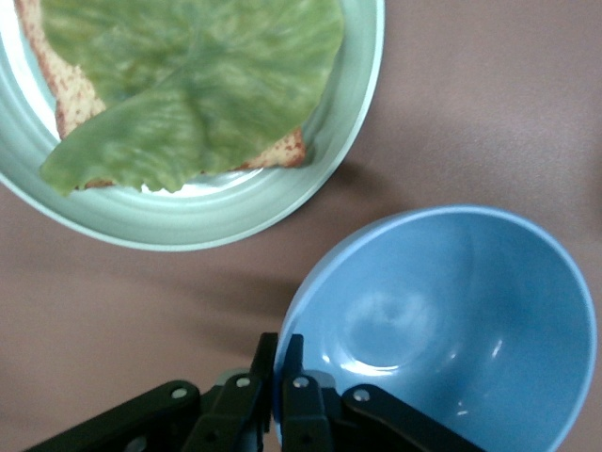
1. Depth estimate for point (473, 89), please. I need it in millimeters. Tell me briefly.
Somewhere near 188 millimeters.
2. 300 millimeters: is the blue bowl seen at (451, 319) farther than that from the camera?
no
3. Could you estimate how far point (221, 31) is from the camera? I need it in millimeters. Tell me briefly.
Estimated at 151 millimeters.
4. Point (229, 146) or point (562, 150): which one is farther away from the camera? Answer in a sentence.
I think point (562, 150).
